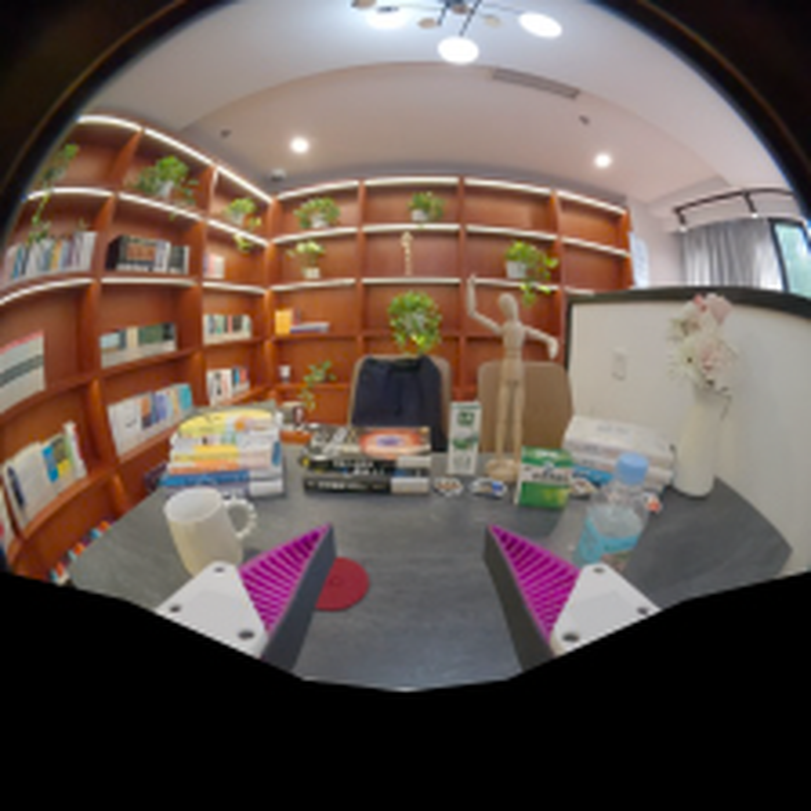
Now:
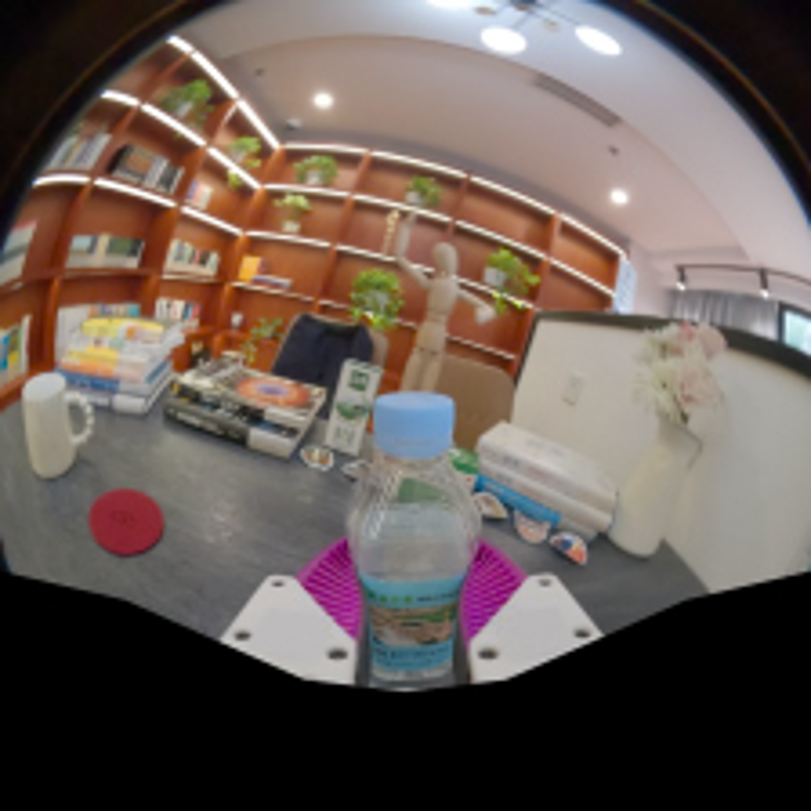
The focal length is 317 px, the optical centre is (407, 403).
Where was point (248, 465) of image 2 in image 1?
[400, 507]
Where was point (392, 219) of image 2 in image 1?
[406, 240]
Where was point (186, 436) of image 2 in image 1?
[333, 499]
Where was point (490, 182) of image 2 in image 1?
[484, 180]
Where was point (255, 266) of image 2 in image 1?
[288, 318]
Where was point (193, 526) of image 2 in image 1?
[390, 565]
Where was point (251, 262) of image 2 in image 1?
[283, 315]
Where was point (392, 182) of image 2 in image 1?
[394, 206]
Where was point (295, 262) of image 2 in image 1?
[326, 304]
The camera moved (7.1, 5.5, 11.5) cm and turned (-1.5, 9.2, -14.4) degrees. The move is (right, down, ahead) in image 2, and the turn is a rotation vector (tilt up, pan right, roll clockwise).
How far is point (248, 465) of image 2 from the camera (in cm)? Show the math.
In image 1: (400, 507)
Lens distortion: too large to triangulate
Depth by eye ≈ 34.7 cm
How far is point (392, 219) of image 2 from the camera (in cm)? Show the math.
In image 1: (406, 240)
Lens distortion: too large to triangulate
Depth by eye ≈ 208.9 cm
